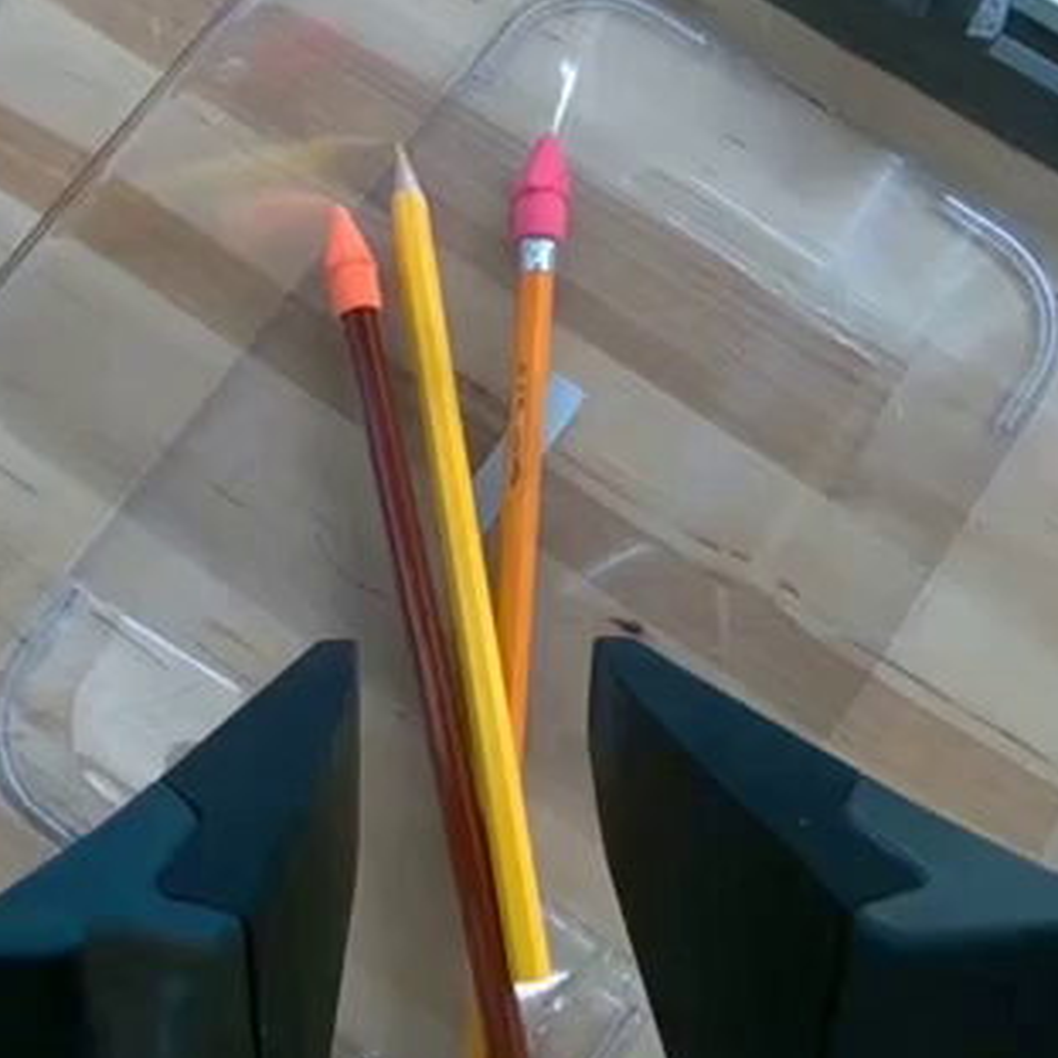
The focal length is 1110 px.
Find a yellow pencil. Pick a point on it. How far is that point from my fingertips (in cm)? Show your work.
Where the fingertips would meet: pixel (490, 688), depth ≈ 10.9 cm
Yellow pencil: pixel (413, 219), depth ≈ 24.2 cm
Forward = object depth − fingertip depth = 24.2 − 10.9 = 13.3 cm
Right of the fingertips ≈ -0.4 cm
Down from the fingertips ≈ -8.0 cm
Total distance = √(forward² + right² + down²) = √(13.3² + (-0.4)² + (-8.0)²) = 15.5 cm
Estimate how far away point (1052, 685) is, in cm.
23.5
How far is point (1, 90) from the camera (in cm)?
26.0
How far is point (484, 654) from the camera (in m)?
0.218
